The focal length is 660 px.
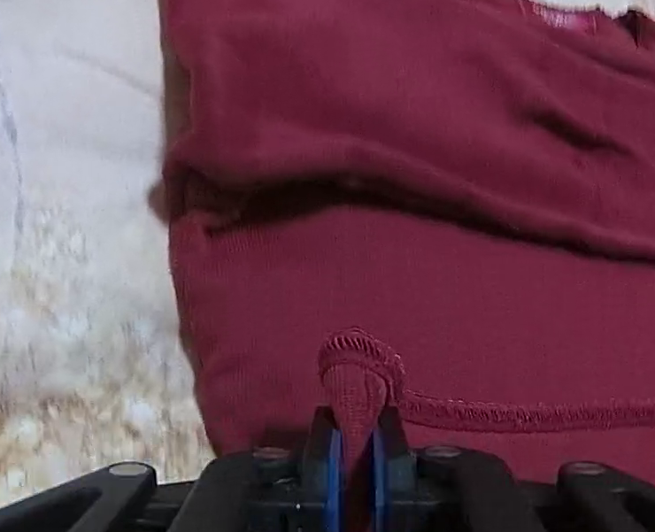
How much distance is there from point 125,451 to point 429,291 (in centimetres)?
11.9

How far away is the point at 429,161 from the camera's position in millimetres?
250

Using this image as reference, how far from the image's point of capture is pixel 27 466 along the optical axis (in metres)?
0.157

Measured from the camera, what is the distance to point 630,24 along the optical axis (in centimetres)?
39.5

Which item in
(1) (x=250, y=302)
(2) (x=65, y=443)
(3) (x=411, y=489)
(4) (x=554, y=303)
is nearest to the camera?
(3) (x=411, y=489)

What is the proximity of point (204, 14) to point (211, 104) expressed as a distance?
53mm

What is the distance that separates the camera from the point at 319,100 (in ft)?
0.771

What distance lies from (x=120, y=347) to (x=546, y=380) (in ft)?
0.488

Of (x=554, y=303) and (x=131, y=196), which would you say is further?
(x=554, y=303)

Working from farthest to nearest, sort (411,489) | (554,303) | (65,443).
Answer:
(554,303), (65,443), (411,489)

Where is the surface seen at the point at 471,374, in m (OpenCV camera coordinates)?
(0.049, 0.038, 0.220)

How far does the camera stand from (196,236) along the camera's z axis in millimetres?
210

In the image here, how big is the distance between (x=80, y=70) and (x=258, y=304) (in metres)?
0.110

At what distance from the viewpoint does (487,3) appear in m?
0.338

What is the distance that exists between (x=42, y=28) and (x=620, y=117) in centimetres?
28.6

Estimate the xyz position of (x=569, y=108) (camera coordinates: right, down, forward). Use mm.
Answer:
(120, -79, 306)

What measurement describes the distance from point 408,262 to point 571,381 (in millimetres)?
77

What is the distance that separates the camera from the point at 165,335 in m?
0.194

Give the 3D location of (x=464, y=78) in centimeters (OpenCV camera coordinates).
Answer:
(6.2, -8.6, 28.7)

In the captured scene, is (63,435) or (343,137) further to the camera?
(343,137)

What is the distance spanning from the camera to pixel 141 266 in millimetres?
201

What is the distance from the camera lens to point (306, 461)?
103mm

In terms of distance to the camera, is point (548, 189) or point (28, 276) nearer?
point (28, 276)
